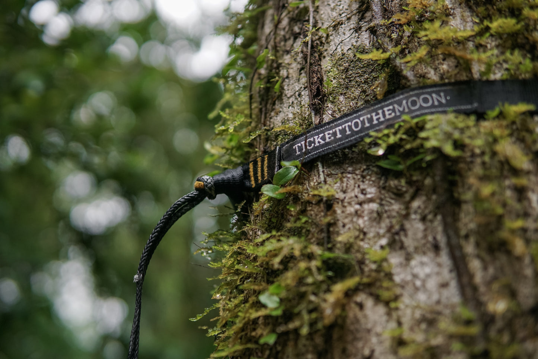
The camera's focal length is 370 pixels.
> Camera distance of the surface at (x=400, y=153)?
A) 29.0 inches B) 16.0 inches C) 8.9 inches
C
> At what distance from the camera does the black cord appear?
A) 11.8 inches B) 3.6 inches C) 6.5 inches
A
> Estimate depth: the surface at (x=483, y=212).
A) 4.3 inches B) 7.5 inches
B
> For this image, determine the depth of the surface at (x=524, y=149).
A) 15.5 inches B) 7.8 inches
B
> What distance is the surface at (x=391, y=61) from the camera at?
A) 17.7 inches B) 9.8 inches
B
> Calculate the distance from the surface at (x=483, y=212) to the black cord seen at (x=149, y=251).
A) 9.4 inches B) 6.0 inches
A
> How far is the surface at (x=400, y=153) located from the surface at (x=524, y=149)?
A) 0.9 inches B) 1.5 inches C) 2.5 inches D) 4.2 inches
C
